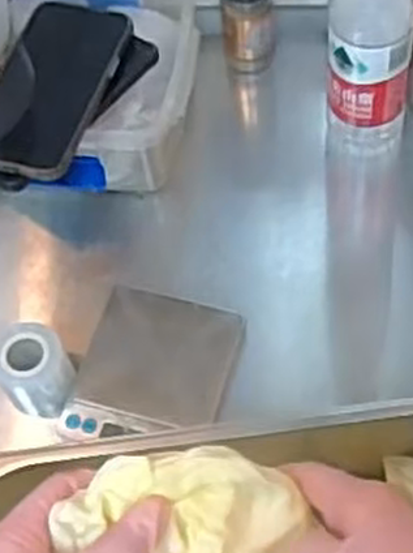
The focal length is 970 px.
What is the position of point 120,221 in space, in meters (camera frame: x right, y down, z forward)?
(-0.072, -0.046, 0.837)

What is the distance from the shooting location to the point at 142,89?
81.6 cm

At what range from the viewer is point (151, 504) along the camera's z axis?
43.9 cm

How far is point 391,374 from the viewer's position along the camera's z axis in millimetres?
904

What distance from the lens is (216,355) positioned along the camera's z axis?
0.70 meters

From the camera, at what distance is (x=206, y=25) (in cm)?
88.6

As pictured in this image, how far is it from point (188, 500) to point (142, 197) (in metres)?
0.42

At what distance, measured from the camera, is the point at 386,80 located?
2.430 ft

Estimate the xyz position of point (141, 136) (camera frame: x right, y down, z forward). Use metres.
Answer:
(-0.049, -0.106, 0.758)

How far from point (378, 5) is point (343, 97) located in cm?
8.1

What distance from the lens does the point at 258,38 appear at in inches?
33.16

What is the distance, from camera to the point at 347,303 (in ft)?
2.98

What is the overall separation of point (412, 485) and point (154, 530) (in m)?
0.20

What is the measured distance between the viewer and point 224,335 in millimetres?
704

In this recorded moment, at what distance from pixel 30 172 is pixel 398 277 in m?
0.36

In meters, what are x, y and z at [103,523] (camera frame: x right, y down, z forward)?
(-0.046, 0.112, 0.439)
